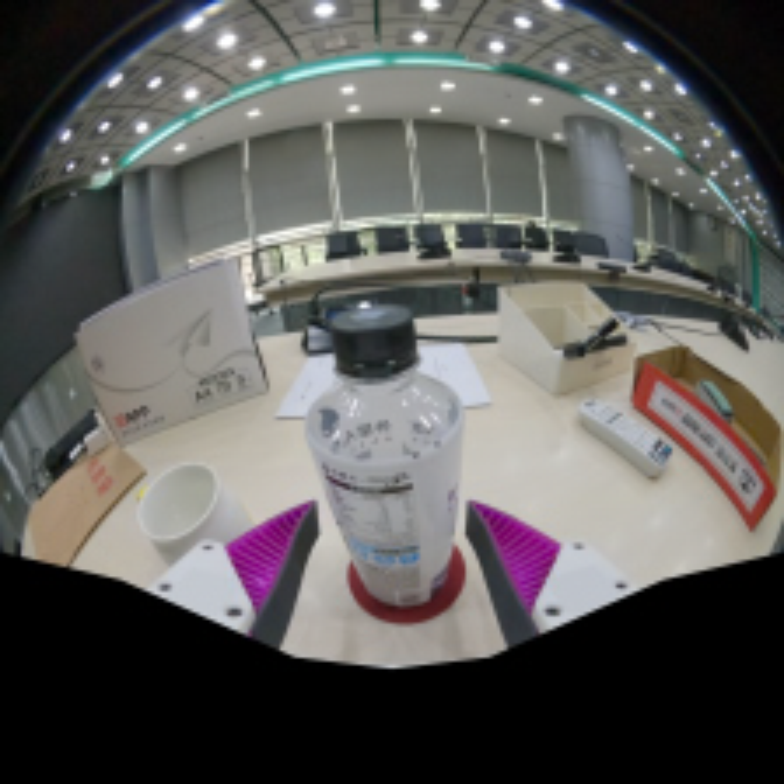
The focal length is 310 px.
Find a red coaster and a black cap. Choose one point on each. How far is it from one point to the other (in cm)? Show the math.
Red coaster: at (407, 614), depth ~ 17.2 cm
Black cap: at (372, 341), depth ~ 9.8 cm
Offset across the image ~ 17.4 cm
Depth offset = 17.2 - 9.8 = 7.4 cm
Straight-line distance = sqrt(offset across the image**2 + depth offset**2) = sqrt(17.4**2 + 7.4**2) = 18.9 cm
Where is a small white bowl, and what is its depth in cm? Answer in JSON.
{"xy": [180, 502], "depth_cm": 20.4}
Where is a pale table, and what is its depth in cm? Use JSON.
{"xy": [526, 449], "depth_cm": 31.1}
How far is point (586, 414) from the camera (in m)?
0.319
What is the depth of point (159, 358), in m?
0.359
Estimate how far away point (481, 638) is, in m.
0.148
